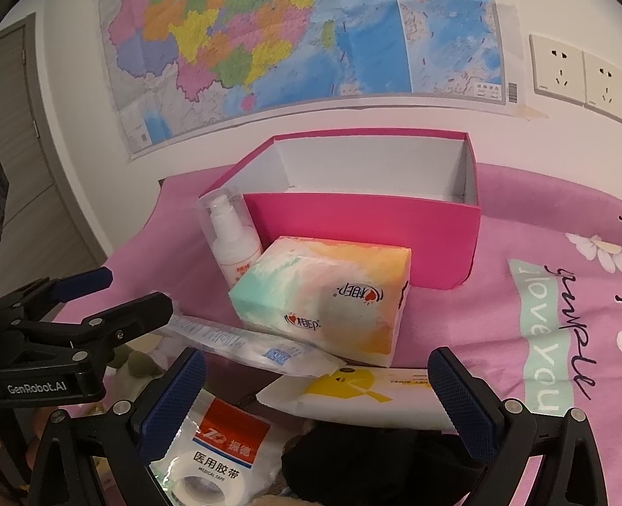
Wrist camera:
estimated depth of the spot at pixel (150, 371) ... 15.5 centimetres
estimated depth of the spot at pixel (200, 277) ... 31.8 centimetres
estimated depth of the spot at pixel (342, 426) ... 11.2 centimetres
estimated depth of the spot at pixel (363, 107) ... 35.1 centimetres
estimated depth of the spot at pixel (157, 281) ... 33.2 centimetres
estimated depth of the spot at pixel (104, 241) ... 115.7 centimetres
